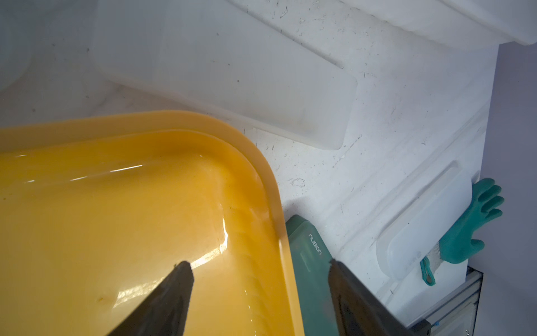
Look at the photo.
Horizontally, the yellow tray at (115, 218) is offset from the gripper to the left.
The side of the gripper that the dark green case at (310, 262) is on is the right.
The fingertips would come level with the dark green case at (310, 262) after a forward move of 6 cm.
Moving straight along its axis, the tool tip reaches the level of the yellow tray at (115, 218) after 4 cm.
